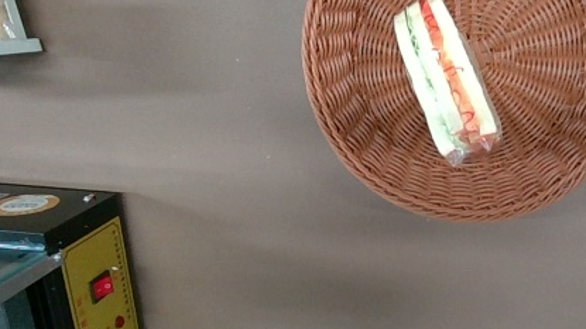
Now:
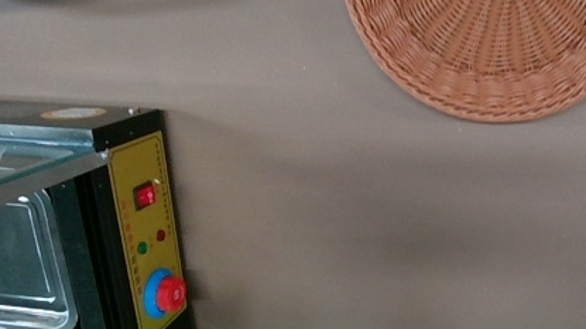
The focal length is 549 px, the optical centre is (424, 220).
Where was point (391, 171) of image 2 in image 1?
[359, 257]
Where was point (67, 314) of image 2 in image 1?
out of view
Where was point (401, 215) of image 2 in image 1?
[369, 299]
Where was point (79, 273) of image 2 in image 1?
out of view
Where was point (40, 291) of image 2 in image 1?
out of view
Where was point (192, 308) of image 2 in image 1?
out of view
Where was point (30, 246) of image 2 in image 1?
out of view
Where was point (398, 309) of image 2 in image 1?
out of view
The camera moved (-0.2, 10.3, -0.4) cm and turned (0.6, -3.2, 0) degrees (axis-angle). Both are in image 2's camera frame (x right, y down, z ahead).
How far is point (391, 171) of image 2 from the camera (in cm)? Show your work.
Same point in image 1: (359, 257)
Lens distortion: small
Corrected for the turn = (359, 257) rotated by (-0.6, 3.2, 0) degrees = (390, 263)
Shift in y = 263 − 171 = 92 px
Pixels from centre = 263 − 220 = 43 px
Depth = (focal length × move down − pixels from centre × move ahead) / shift = (549 × 10.3 − 43 × (-0.4)) / 92 = (5654.7 − (-17.2)) / 92 = 5671.9 / 92 = 61.7 cm
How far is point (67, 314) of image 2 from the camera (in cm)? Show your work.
Same point in image 1: out of view, so can't triangulate
Depth by eye ≈ 61.2 cm
